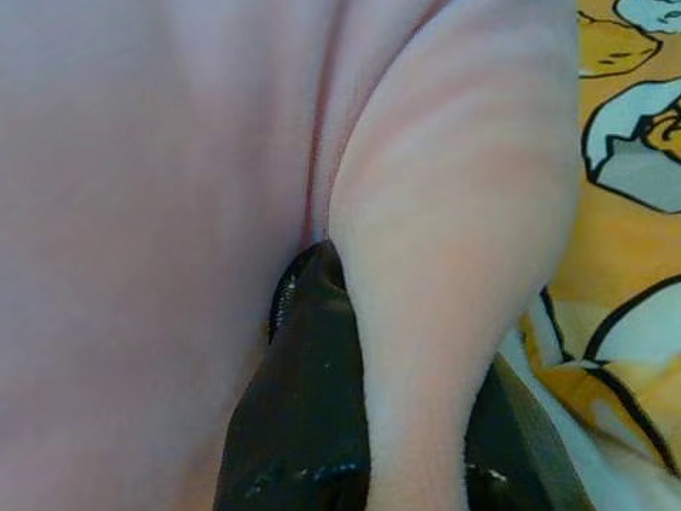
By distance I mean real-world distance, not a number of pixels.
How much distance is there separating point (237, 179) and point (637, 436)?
8.84 inches

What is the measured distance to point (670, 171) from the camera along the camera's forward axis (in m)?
0.384

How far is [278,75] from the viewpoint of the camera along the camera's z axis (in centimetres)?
9.5

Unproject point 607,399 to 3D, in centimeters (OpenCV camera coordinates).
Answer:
(11.8, 6.3, 26.1)

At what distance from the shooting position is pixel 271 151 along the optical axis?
9.6cm

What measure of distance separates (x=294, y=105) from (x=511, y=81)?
38mm

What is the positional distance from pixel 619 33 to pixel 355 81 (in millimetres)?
586

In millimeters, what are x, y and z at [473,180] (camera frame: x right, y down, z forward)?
(18, -10, 81)

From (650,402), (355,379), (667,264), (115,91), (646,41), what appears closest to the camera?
(355,379)

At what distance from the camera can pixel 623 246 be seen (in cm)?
33.3

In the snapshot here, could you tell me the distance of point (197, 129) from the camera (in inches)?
3.52

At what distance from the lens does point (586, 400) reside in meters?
0.265

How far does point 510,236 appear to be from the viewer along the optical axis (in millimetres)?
75

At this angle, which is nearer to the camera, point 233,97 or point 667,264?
point 233,97

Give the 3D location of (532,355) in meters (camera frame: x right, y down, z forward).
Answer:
(0.094, 0.049, 0.291)

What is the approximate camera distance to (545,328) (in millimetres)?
300

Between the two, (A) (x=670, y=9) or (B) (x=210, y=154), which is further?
(A) (x=670, y=9)

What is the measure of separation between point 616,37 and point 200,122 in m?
0.598

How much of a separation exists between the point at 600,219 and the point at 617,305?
0.249 ft

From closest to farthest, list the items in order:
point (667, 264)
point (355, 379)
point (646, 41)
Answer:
1. point (355, 379)
2. point (667, 264)
3. point (646, 41)

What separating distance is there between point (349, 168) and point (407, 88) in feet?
0.056

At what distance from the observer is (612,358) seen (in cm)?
27.5

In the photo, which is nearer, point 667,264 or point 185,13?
point 185,13
